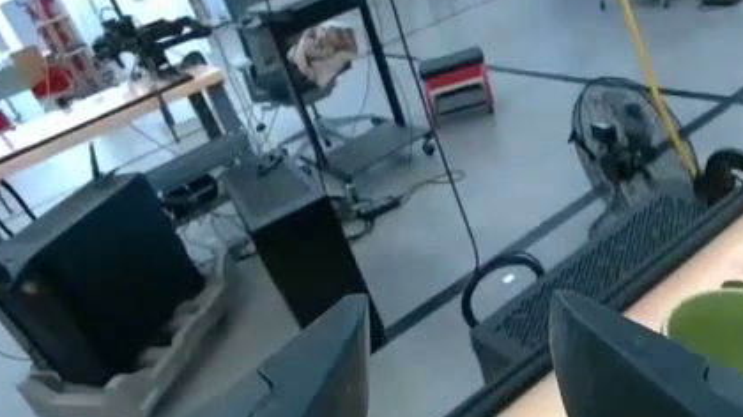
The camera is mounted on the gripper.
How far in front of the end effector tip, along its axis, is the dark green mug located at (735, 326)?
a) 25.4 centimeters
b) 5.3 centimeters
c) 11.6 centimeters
a
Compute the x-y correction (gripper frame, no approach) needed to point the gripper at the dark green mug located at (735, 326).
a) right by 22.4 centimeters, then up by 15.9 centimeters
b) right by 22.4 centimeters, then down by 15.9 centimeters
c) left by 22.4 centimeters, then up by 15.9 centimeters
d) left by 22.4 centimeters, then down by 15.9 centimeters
b
